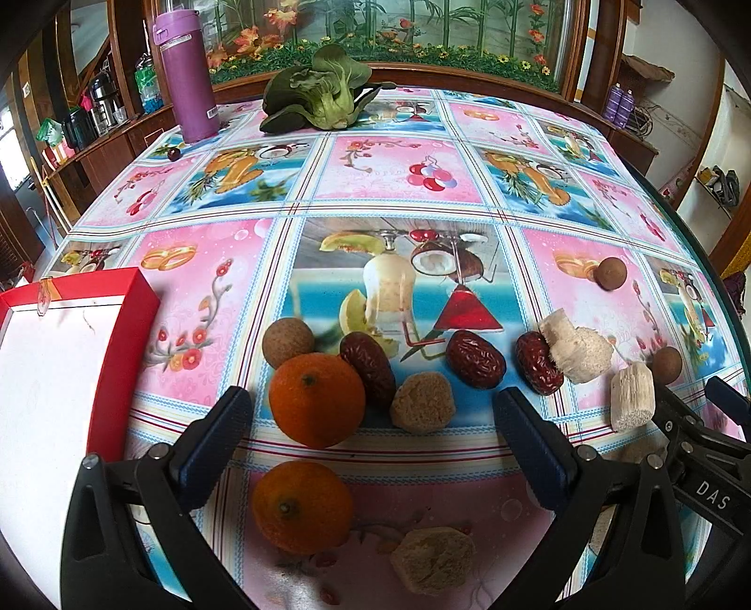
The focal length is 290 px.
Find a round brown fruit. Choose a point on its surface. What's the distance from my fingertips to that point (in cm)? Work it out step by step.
Where the fingertips would meet: at (371, 384), depth ~ 13.1 cm
Round brown fruit: at (287, 336), depth ~ 10.8 cm
Forward = object depth - fingertip depth = 10.8 - 13.1 = -2.3 cm
Right of the fingertips ~ -3.2 cm
Down from the fingertips ~ -2.4 cm
Distance = sqrt(forward**2 + right**2 + down**2) = sqrt((-2.3)**2 + (-3.2)**2 + (-2.4)**2) = 4.6 cm
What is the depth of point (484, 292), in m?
0.145
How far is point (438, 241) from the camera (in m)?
0.166
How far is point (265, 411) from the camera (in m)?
0.109
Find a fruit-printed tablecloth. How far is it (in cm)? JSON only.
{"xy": [389, 178], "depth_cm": 20.9}
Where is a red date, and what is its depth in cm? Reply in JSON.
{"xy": [367, 366], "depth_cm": 10.6}
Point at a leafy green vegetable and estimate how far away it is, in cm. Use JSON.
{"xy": [324, 97], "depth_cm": 23.8}
